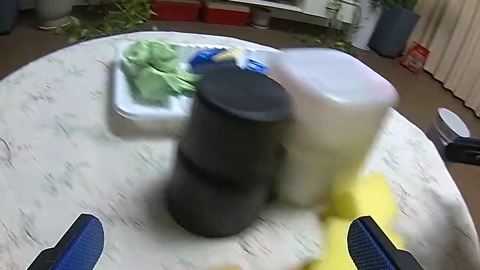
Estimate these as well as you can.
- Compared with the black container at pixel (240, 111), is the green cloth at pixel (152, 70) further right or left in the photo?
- left
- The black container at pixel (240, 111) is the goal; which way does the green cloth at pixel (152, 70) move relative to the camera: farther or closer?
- closer
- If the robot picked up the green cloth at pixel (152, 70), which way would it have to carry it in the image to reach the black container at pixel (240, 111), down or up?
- down
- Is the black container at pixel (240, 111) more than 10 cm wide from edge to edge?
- no
